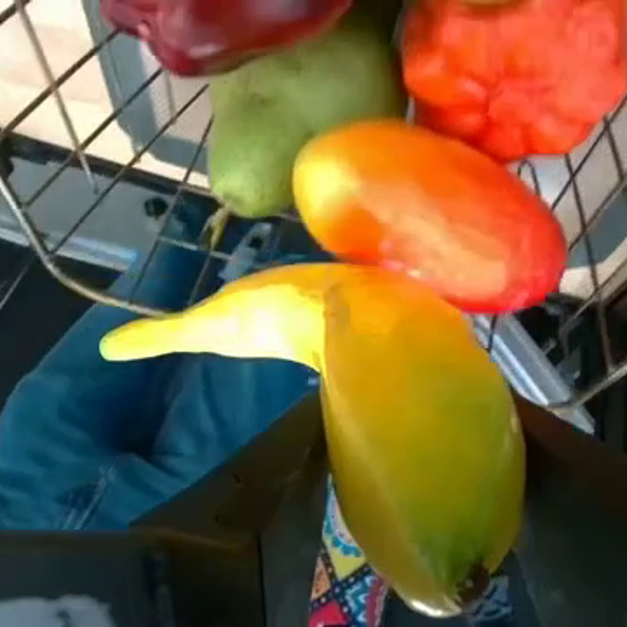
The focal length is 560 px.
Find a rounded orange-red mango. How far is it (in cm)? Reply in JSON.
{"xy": [429, 213], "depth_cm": 17.4}
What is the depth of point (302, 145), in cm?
20.3
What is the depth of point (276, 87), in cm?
19.9
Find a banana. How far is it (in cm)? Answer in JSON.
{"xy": [406, 424], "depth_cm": 8.0}
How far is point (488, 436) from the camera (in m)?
0.081
